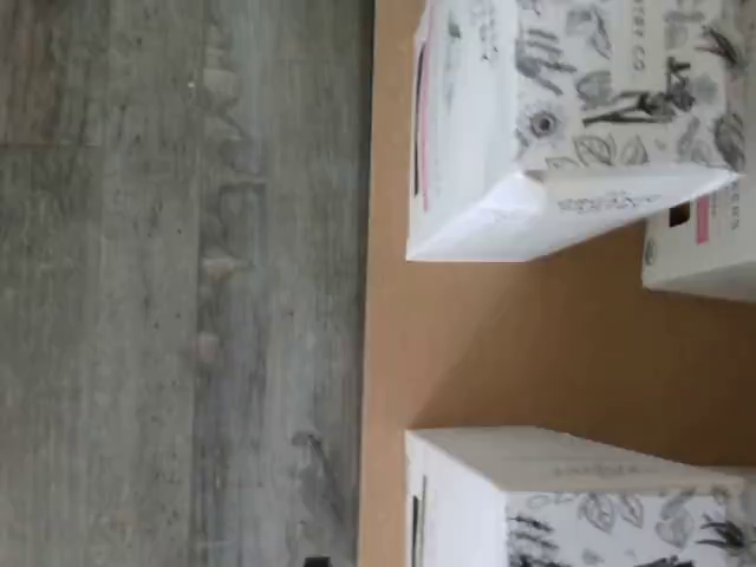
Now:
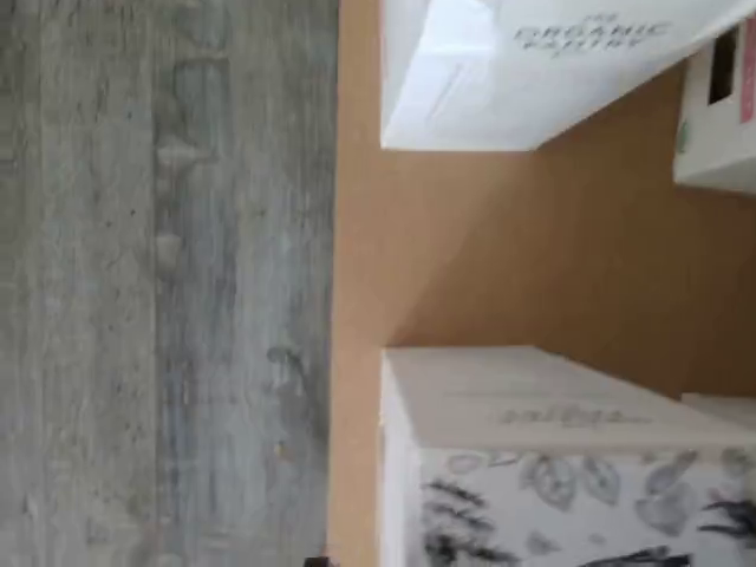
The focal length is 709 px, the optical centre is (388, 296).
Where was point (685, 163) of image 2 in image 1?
[652, 273]
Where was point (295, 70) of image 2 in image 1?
[321, 194]
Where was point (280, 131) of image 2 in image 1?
[307, 245]
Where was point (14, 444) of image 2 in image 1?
[59, 529]
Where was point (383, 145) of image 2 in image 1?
[407, 258]
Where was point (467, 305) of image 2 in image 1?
[478, 393]
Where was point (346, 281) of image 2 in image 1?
[376, 374]
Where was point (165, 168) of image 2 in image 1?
[208, 276]
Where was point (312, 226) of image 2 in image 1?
[334, 326]
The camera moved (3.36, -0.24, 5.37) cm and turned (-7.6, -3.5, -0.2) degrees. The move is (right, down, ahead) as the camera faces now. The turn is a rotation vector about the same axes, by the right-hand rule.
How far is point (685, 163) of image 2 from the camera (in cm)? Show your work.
In image 1: (652, 273)
Lens distortion: small
With the camera's turn undone = (652, 273) rotated by (7.6, 3.5, 0.2) degrees = (707, 177)
Shift in x = 707 − 685 = 22 px
Pixels from centre = 707 − 388 = 319 px
Depth = (focal length × move right − pixels from centre × move ahead) / shift = (709 × 3.36 − 319 × 5.37) / 22 = (2382.24 − 1713.03) / 22 = 669.21 / 22 = 30.4 cm
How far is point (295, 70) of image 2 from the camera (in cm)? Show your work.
In image 1: (321, 194)
Lens distortion: small
With the camera's turn undone = (321, 194) rotated by (7.6, 3.5, 0.2) degrees = (364, 96)
Shift in x = 364 − 295 = 69 px
Pixels from centre = 364 − 388 = -24 px
Depth = (focal length × move right − pixels from centre × move ahead) / shift = (709 × 3.36 − (-24) × 5.37) / 69 = (2382.24 − (-128.88)) / 69 = 2511.12 / 69 = 36.4 cm
